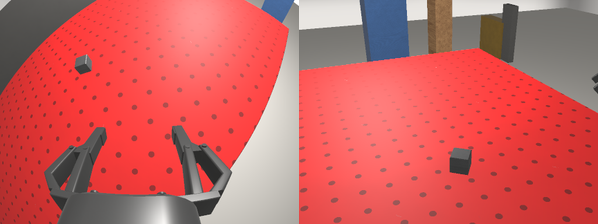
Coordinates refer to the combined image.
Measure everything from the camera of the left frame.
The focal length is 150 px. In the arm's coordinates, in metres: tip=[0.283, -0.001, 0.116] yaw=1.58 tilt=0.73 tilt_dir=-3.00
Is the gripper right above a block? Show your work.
Block: at (83, 64)
Where the gripper would land if it went straight down: (152, 146)
Offset right in the image ≈ -0.179 m
Offset up in the image ≈ 0.217 m
Image right, in the arm's axes = (cos(yaw), sin(yaw)) = (cos(1.58), sin(1.58)) = (-0.009, 1.000)
Image up, in the arm's axes = (-sin(yaw), cos(yaw)) = (-1.000, -0.009)
Move = offset right * image right + offset up * image up = -0.179 * (-0.009, 1.000) + 0.217 * (-1.000, -0.009) = (-0.215, -0.181) m
New position = tip + move = (0.283, -0.001) + (-0.215, -0.181) = (0.068, -0.182) m
Distance to move = sqrt((-0.215)^2 + (-0.181)^2) = 0.281 m
Lined up (within 0.02 m)? 0.281 >= 0.02, so no
